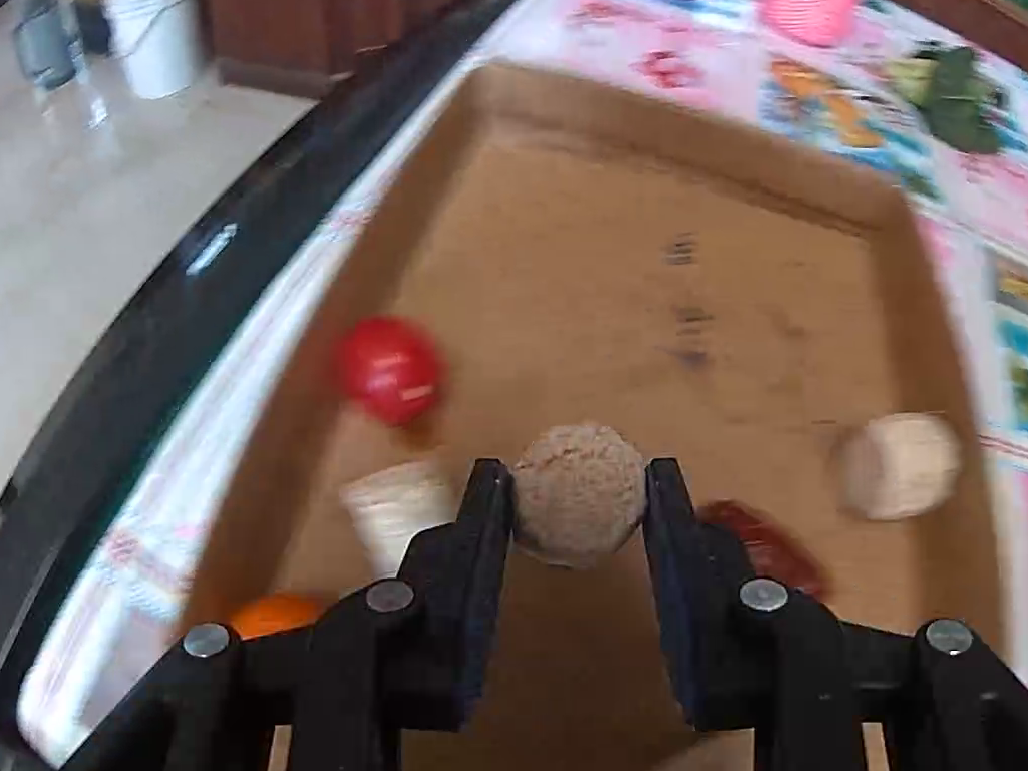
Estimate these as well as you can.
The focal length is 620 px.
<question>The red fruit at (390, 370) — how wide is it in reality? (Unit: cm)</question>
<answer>~3.3 centimetres</answer>
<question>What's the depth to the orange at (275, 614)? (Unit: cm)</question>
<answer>~11.8 centimetres</answer>
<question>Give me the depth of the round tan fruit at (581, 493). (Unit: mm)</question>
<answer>~113 millimetres</answer>
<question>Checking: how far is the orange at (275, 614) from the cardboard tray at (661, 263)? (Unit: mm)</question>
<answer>~184 millimetres</answer>
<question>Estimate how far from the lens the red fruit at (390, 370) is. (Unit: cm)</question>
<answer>~16.4 centimetres</answer>
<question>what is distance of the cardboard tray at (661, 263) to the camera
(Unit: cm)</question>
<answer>~24.2 centimetres</answer>
